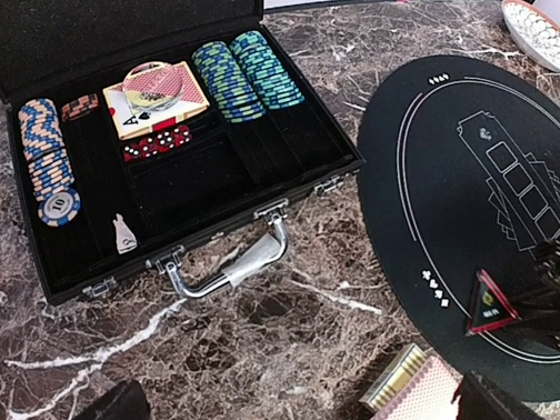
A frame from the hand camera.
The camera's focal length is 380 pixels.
Query: Distance of the point at 225,188 from the lens? A rough figure will do.
Result: Around 335 millimetres.
Query: what is distance between the point at 329,75 and the point at 188,131
A rough figure will do.
Result: Somewhere around 189 millimetres.
Query: Could you estimate how far the point at 329,75 is from the camera? A rough figure will do.
Result: About 427 millimetres from the camera.
Query: How far does the point at 518,157 lie from the point of view of this shot? A rough figure will do.
Result: It's 431 millimetres away.
Query: How far off is the point at 188,131 from whoever took this picture? A rough figure will do.
Result: Around 338 millimetres.
Query: what's the real distance the point at 518,157 to the point at 213,280
A rough figure will do.
Result: Close to 409 millimetres.
